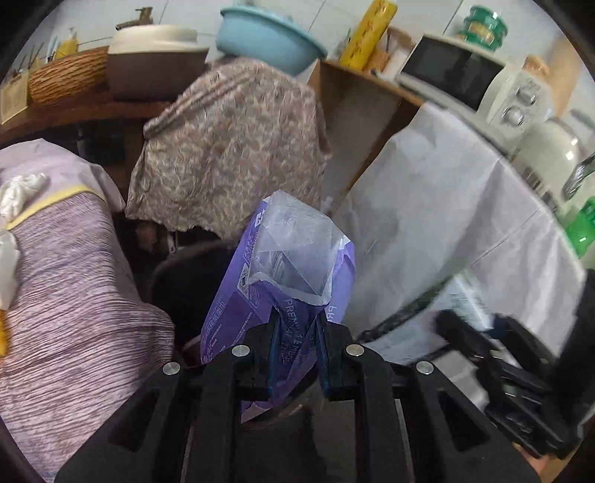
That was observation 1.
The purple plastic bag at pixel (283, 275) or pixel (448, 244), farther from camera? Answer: Pixel (448, 244).
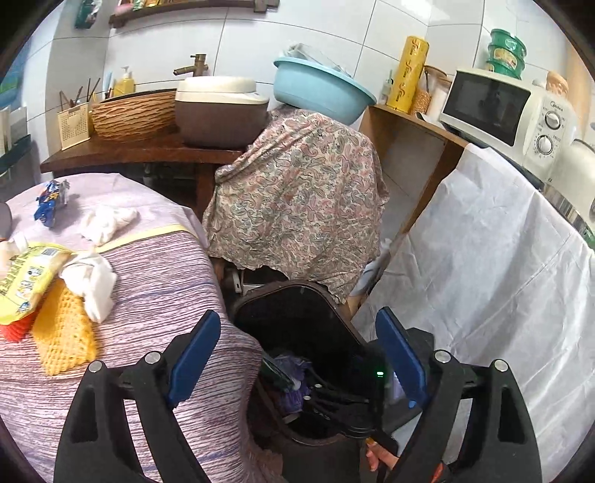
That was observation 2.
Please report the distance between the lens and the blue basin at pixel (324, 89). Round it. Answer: 0.51 meters.
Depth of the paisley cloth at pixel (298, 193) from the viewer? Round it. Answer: 0.62 meters.
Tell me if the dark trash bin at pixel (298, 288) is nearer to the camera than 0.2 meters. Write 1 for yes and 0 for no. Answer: 0
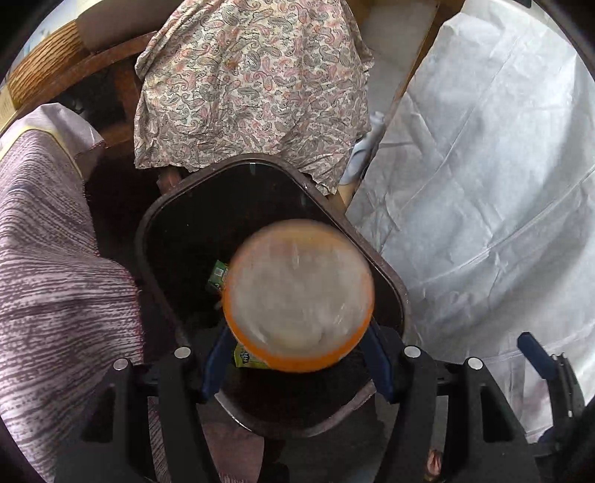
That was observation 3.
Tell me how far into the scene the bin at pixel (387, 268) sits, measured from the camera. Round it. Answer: 0.23 meters.
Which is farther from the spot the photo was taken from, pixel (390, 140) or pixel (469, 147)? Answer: Pixel (390, 140).
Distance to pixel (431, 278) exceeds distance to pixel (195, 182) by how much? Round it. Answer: 0.13 meters.
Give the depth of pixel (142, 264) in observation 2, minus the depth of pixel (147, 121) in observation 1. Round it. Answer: -0.17 meters.
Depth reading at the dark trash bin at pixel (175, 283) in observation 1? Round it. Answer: 0.36 meters.
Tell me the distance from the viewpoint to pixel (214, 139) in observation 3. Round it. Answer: 0.48 meters.
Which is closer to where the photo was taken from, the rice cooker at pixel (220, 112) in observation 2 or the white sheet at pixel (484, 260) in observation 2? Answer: The white sheet.
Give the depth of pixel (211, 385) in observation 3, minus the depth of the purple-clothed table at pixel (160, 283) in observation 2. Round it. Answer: -0.14 meters.
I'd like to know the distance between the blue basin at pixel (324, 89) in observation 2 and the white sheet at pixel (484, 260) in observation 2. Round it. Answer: 0.57 meters.
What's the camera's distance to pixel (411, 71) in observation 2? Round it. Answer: 0.59 meters.
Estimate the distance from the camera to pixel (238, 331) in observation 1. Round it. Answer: 0.12 meters.
